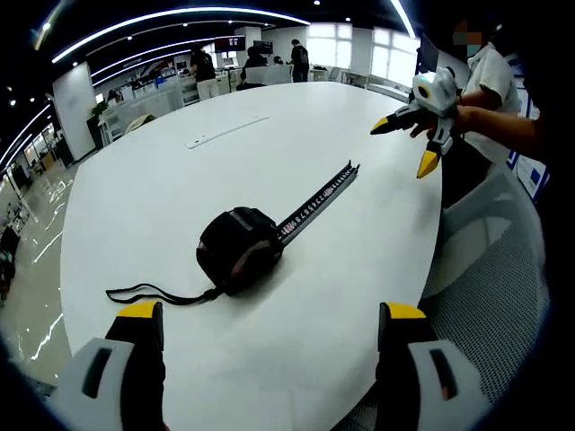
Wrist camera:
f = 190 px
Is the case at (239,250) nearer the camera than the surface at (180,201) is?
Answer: yep
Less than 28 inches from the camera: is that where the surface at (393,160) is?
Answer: yep
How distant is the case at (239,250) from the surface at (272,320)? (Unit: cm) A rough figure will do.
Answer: 9 centimetres
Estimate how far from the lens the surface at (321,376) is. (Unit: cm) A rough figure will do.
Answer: 14 centimetres
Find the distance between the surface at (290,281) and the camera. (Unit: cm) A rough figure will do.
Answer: 21 centimetres
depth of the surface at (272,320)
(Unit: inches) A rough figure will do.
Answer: 7 inches
